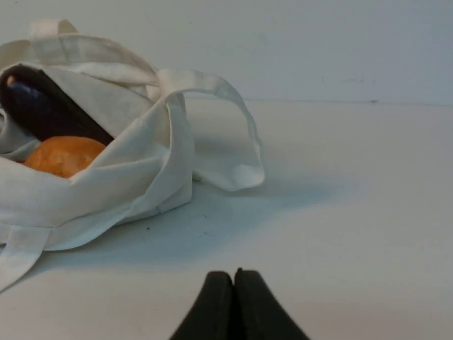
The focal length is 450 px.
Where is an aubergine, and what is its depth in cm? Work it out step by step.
Pixel: (38, 105)
Edge pixels: (32, 133), (67, 95)
Size in the image = sqrt((67 - 32)^2 + (133 - 95)^2) = 52 px
True size: about 4.2 cm
Depth = focal length * true size / size in the image = 450 * 4.2 / 52 = 36.3 cm
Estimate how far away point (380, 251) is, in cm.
34.0
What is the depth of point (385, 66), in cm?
52.6
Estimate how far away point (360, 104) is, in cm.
54.9
